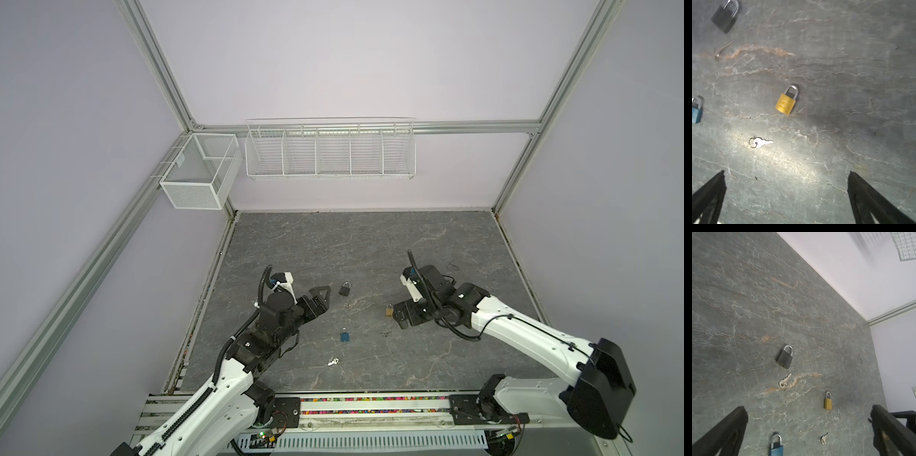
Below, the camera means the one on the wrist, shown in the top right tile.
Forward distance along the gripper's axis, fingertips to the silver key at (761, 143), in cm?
Around 10 centimetres forward.
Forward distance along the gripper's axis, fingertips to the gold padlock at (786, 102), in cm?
Around 11 centimetres forward.
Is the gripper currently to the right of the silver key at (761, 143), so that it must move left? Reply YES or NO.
YES.
